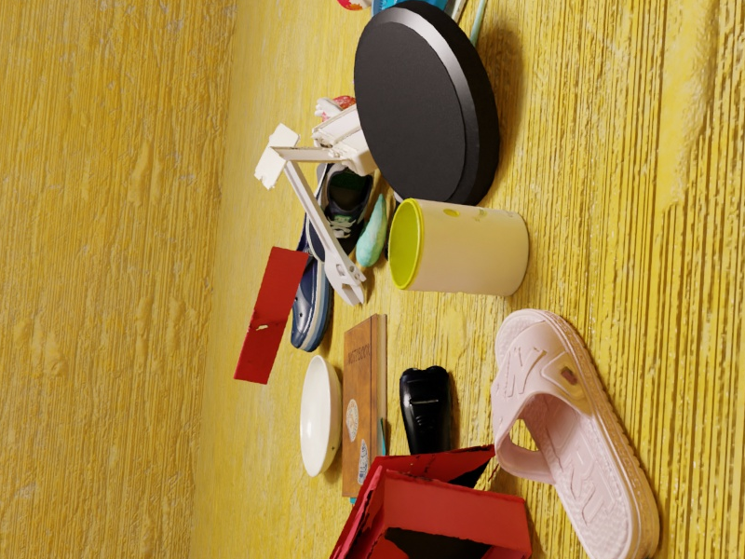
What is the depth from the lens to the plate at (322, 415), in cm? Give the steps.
Edges: (319, 354), (319, 475)
Actual size across the view ≈ 18.5 cm
Size in the image = 475 - 354 = 121 px
Focal length ≈ 850 px
Distance from the camera = focal length · actual size / size in the image = 850 · 18.5 / 121 = 130.0 cm
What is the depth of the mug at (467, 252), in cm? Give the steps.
Edges: (388, 242), (528, 255)
Actual size across the view ≈ 12.9 cm
Size in the image = √((528 - 388)² + (255 - 242)²) = 141 px
Distance from the camera = focal length · actual size / size in the image = 850 · 12.9 / 141 = 77.8 cm
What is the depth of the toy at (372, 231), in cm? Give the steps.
Edges: (386, 199), (360, 266)
Actual size across the view ≈ 9.9 cm
Size in the image = √((386 - 360)² + (266 - 199)²) = 72 px
Distance from the camera = focal length · actual size / size in the image = 850 · 9.9 / 72 = 116.9 cm
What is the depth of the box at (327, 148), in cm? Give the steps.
Edges: (254, 174), (371, 157)
Actual size across the view ≈ 14.8 cm
Size in the image = √((371 - 254)² + (174 - 157)²) = 118 px
Distance from the camera = focal length · actual size / size in the image = 850 · 14.8 / 118 = 106.6 cm
